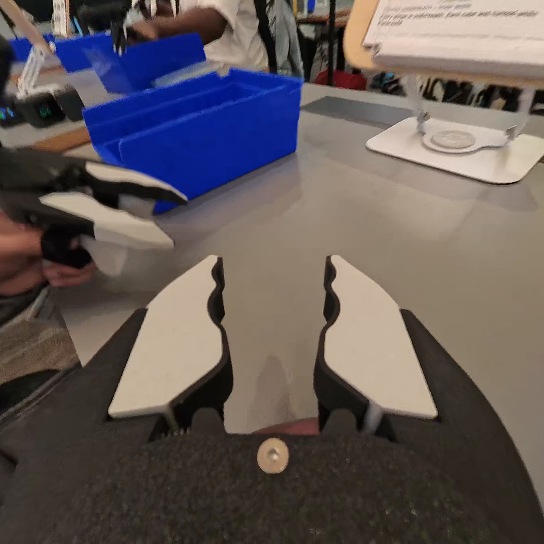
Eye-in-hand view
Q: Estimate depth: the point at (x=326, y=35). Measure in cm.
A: 303.4 cm
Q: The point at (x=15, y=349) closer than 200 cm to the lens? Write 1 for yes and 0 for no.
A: 1
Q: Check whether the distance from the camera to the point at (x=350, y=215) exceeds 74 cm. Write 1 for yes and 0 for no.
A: 0
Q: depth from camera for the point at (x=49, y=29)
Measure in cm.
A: 265.5 cm
